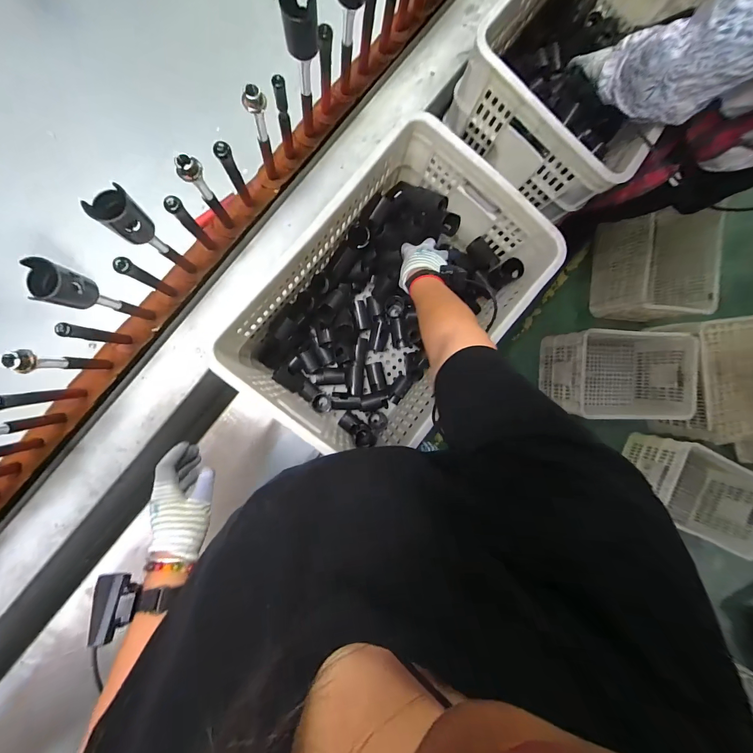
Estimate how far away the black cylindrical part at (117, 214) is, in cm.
36.9
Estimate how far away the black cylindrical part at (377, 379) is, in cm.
78.3
